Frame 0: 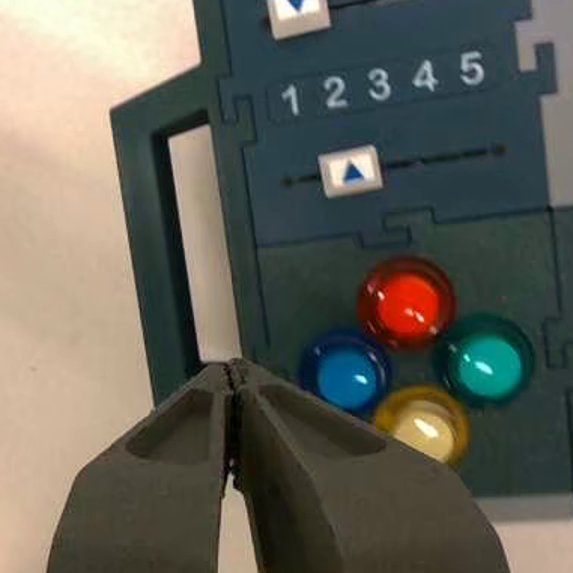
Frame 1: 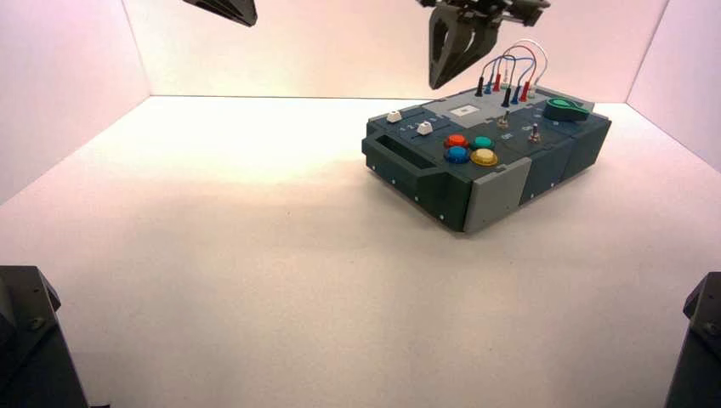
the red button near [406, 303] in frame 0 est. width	3.2 cm.
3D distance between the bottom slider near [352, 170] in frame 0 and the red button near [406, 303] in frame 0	4.8 cm.
